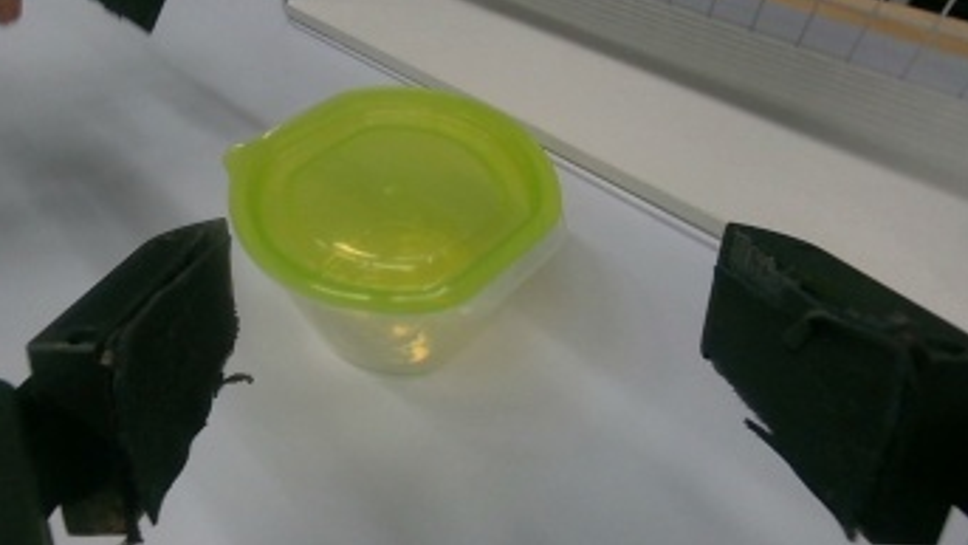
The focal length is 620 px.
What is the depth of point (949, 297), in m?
0.219
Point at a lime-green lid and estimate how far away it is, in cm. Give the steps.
Position in the image: (393, 193)
Edges: (230, 200), (560, 200)
Size in the image = 560 − 230 = 330 px
Real size ≈ 10.4 cm
Distance = focal length × real size / size in the image = 620 × 10.4 / 330 = 19.5 cm
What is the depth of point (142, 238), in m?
0.273
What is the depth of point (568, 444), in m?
0.201
